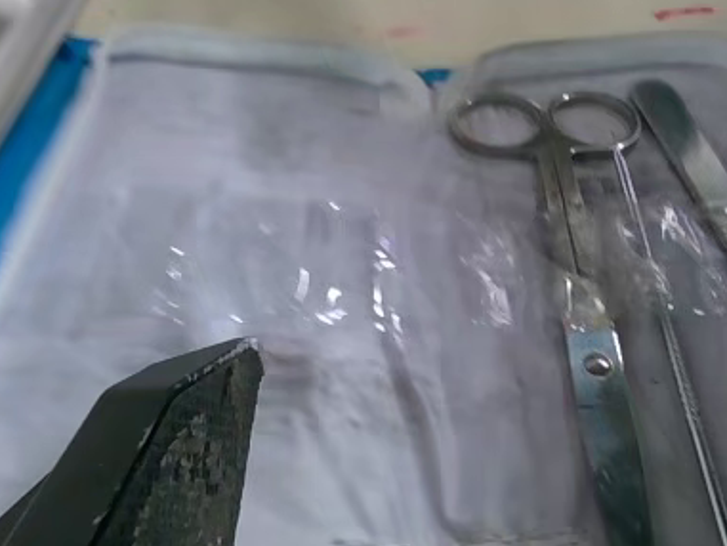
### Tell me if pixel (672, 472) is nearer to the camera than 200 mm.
Yes

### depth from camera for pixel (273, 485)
Depth: 113 mm.

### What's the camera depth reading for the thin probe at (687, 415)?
The thin probe at (687, 415) sits about 114 mm away.

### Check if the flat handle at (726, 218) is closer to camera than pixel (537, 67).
Yes

